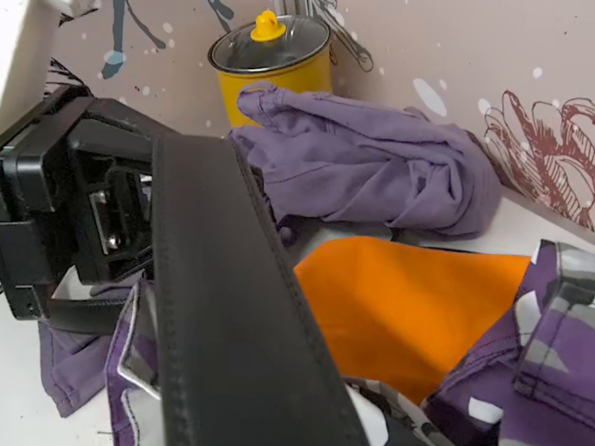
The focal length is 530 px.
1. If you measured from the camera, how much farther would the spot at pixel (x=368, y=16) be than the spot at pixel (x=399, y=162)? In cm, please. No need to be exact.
19
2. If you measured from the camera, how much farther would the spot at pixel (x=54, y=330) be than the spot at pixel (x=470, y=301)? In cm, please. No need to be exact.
14
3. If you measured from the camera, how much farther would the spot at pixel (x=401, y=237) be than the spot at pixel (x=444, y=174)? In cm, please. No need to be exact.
9
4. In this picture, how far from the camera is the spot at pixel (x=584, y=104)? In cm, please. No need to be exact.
57
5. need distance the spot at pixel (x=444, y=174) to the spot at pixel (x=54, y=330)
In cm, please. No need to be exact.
43
